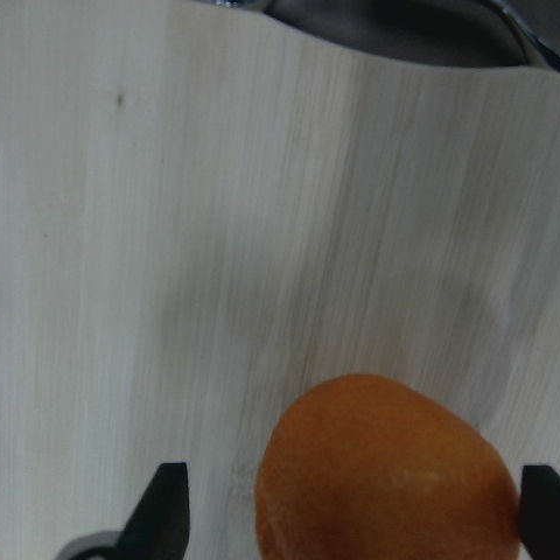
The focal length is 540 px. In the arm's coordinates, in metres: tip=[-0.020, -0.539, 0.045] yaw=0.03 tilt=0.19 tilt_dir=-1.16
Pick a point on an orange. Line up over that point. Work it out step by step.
Orange: at (375, 473)
Where the gripper would land: (348, 476)
Offset right in the image: about 0.004 m
Offset up in the image: about 0.014 m
Image right, in the arm's axes = (cos(yaw), sin(yaw)) = (cos(0.03), sin(0.03)) = (1.000, 0.030)
Image up, in the arm's axes = (-sin(yaw), cos(yaw)) = (-0.030, 1.000)
Move = offset right * image right + offset up * image up = 0.004 * (1.000, 0.030) + 0.014 * (-0.030, 1.000) = (0.004, 0.014) m
New position = tip + move = (-0.020, -0.539) + (0.004, 0.014) = (-0.016, -0.525) m
Distance to move = sqrt(0.004^2 + 0.014^2) = 0.015 m
Already lined up (within 0.02 m)? 0.015 < 0.02, so yes
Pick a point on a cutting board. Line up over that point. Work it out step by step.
Cutting board: at (231, 210)
Where the gripper would land: (348, 476)
Offset right in the image: about -0.033 m
Offset up in the image: about 0.075 m
Image right, in the arm's axes = (cos(yaw), sin(yaw)) = (cos(0.03), sin(0.03)) = (1.000, 0.030)
Image up, in the arm's axes = (-sin(yaw), cos(yaw)) = (-0.030, 1.000)
Move = offset right * image right + offset up * image up = -0.033 * (1.000, 0.030) + 0.075 * (-0.030, 1.000) = (-0.035, 0.074) m
New position = tip + move = (-0.020, -0.539) + (-0.035, 0.074) = (-0.055, -0.465) m
Distance to move = sqrt((-0.035)^2 + 0.074^2) = 0.082 m
Already lined up (within 0.02 m)? 0.082 >= 0.02, so no
